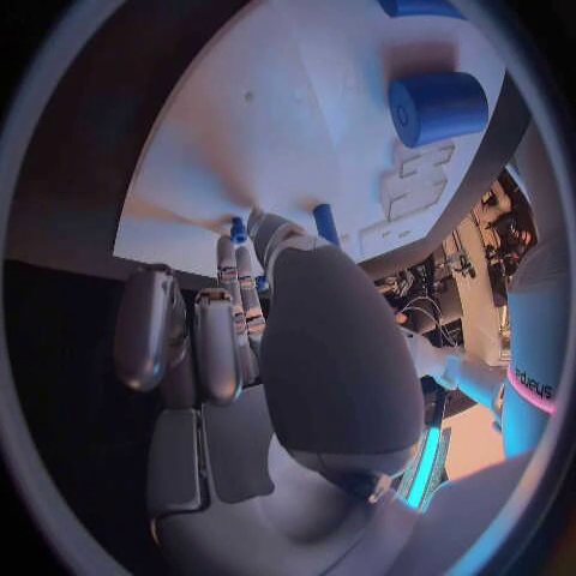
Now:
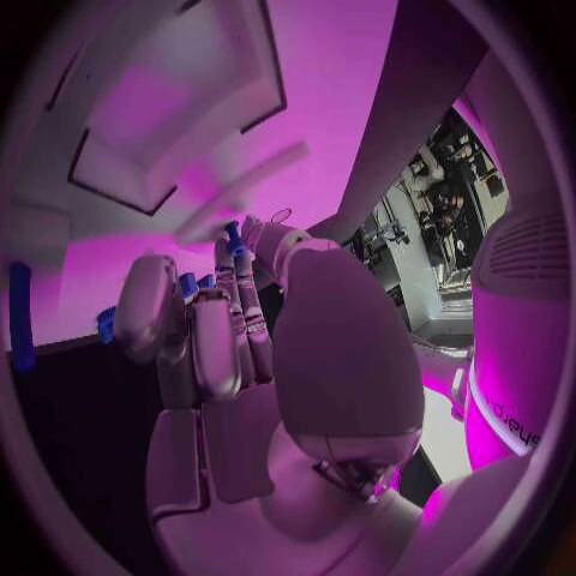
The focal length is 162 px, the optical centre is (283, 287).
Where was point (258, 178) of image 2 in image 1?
[408, 215]
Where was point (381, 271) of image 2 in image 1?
[444, 301]
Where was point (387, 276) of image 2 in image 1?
[449, 308]
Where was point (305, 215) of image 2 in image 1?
[410, 236]
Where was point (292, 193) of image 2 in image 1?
[412, 223]
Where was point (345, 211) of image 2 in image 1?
[429, 237]
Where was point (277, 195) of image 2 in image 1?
[408, 223]
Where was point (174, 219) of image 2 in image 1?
[371, 223]
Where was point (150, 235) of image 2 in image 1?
[357, 227]
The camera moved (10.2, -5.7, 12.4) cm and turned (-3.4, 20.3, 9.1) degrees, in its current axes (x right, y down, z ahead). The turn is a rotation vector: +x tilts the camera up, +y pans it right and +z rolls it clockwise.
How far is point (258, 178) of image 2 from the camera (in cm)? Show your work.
Same point in image 1: (408, 215)
Lens distortion: too large to triangulate
Depth ≈ 9.3 cm
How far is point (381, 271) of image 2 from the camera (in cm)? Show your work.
Same point in image 1: (444, 301)
Lens distortion: too large to triangulate
Depth ≈ 131.4 cm
